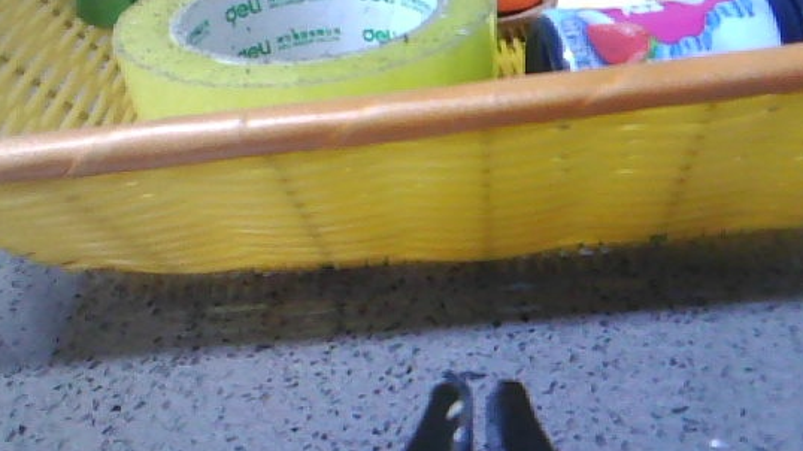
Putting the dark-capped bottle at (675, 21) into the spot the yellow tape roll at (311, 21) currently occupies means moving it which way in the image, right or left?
left
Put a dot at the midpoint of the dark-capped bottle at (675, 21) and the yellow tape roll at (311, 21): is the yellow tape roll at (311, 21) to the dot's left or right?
left
